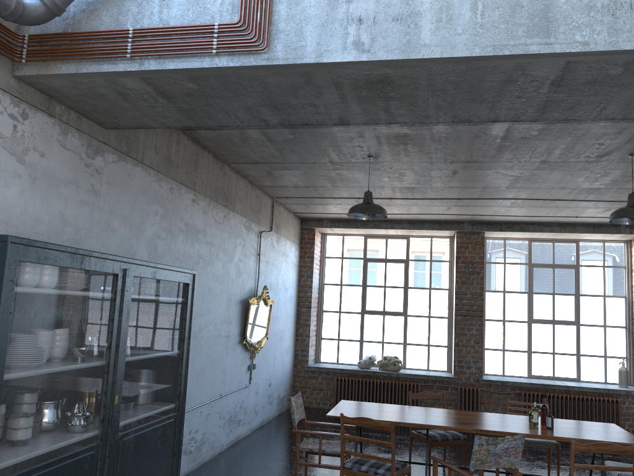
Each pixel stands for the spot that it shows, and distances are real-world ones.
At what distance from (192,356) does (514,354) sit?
740 cm

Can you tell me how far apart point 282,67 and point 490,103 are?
143 cm

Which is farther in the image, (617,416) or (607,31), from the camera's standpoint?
(617,416)

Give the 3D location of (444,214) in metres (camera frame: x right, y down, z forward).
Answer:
(2.40, -0.45, 10.34)

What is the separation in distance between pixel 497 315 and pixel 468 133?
6.71 m

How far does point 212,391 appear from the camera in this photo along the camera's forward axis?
7.16m

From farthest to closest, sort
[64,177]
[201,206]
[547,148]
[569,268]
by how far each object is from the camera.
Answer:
[569,268], [201,206], [547,148], [64,177]

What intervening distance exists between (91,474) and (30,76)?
267 centimetres

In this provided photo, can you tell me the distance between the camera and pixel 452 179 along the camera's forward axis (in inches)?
303

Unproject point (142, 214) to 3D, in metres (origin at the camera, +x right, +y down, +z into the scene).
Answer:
(-1.69, -0.23, 5.33)

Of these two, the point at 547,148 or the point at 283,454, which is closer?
the point at 547,148

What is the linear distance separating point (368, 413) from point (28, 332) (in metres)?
3.91

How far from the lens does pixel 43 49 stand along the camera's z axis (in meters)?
3.58

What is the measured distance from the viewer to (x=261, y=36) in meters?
3.28

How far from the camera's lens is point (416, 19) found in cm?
313

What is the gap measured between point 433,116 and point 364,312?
844cm

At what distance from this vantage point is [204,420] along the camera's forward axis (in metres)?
6.93

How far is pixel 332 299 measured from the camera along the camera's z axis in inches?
481

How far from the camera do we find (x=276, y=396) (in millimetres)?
10151

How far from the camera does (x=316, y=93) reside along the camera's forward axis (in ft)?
12.1

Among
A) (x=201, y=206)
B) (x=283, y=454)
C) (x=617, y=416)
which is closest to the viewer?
(x=201, y=206)

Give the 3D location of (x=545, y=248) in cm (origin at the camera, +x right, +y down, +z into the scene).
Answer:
(477, 23, 1146)

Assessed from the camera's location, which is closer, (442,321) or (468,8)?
(468,8)
